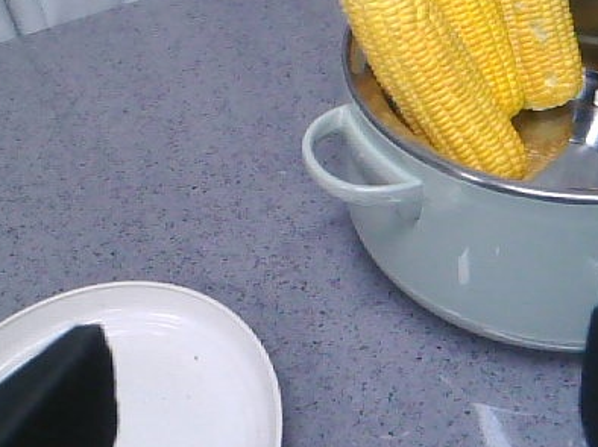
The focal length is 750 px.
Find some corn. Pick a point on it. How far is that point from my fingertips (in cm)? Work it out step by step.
Where the fingertips would meet: at (353, 361), depth ≈ 12.0 cm
Corn: at (419, 59), depth ≈ 38.3 cm
Forward = object depth - fingertip depth = 38.3 - 12.0 = 26.3 cm
Right of the fingertips ≈ 3.4 cm
Down from the fingertips ≈ -8.8 cm
Total distance = √(forward² + right² + down²) = √(26.3² + 3.4² + (-8.8)²) = 27.9 cm
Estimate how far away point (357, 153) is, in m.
0.38
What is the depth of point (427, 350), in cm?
42.7
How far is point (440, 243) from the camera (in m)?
0.37
